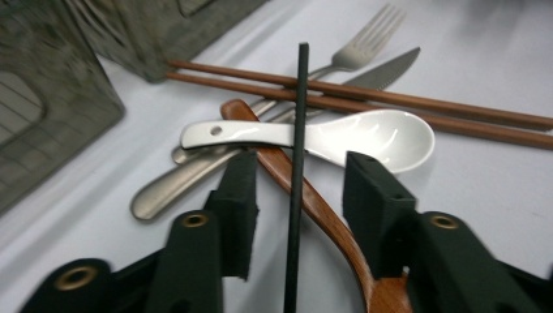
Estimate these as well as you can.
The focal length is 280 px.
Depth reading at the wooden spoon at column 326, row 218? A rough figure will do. approx. 13cm
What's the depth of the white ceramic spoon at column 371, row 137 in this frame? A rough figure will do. approx. 16cm
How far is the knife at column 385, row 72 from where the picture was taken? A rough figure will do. approx. 20cm
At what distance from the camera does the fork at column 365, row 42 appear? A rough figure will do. approx. 22cm
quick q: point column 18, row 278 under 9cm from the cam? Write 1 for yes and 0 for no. 0
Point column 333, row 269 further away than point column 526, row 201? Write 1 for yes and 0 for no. 0
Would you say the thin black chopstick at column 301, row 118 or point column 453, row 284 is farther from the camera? the thin black chopstick at column 301, row 118
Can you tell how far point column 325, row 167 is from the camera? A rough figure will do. approx. 16cm
